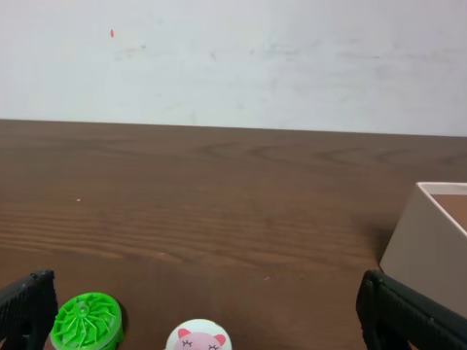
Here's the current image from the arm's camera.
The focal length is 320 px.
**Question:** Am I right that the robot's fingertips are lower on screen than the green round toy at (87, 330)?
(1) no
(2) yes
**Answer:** 1

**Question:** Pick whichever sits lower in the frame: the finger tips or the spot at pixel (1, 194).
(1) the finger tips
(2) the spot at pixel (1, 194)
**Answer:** 1

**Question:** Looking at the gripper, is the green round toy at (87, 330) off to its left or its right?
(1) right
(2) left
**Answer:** 2

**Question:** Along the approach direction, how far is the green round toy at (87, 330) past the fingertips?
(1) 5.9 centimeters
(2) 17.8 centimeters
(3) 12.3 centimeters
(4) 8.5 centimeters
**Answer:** 4

